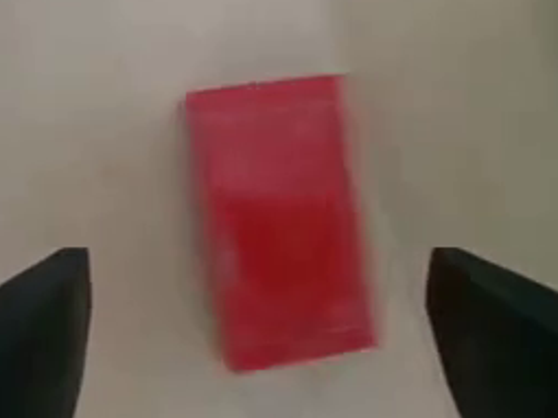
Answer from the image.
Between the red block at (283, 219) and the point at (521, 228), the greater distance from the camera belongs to the point at (521, 228).
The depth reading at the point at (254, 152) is 15.2 centimetres.
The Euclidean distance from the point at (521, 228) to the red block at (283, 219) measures 6.8 centimetres.
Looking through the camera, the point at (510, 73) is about 18.4 centimetres away.
